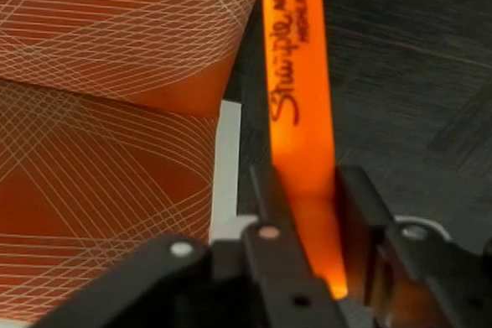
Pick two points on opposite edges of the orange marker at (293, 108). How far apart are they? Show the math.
Real size ~ 1.7 cm
Endpoints: (269, 110), (331, 105)
Size in the image = sqrt((331 - 269)**2 + (110 - 105)**2) = 62 px
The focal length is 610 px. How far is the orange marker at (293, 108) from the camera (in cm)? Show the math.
Depth = focal length * real size / size in the image = 610 * 1.7 / 62 = 16.7 cm
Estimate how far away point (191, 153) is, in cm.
96.0
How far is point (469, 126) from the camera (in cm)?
164.6
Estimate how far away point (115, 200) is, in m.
0.893
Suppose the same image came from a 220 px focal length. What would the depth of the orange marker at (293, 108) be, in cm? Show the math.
Depth = focal length * real size / size in the image = 220 * 1.7 / 62 = 6.0 cm
